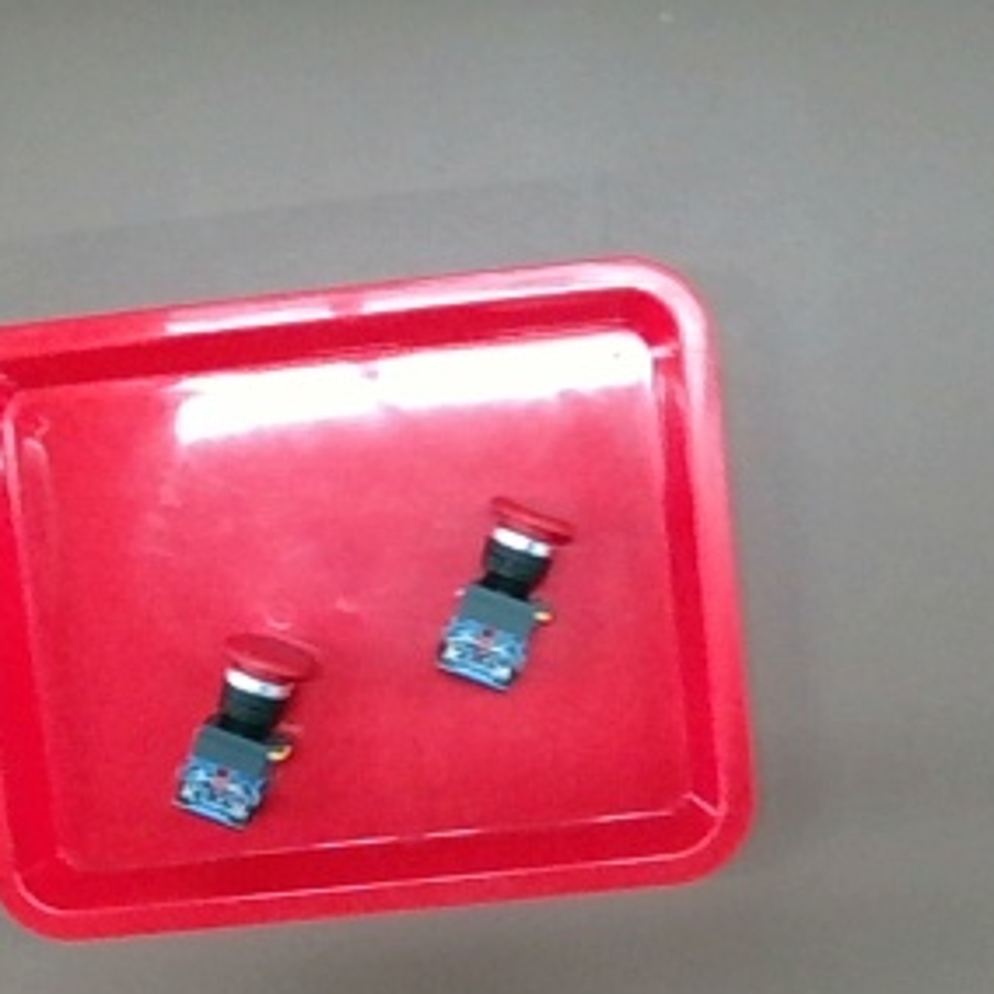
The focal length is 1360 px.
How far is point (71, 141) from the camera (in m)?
0.587
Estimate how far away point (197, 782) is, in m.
0.582
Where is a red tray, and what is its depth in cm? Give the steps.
Pixel: (162, 481)
Endpoints: (310, 295), (375, 908)
Apparent size = √((375 − 310)² + (908 − 295)²) = 616 px
Physical size ≈ 26.1 cm
Depth = focal length × physical size / apparent size = 1360 × 26.1 / 616 = 57.6 cm
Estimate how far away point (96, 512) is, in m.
0.601
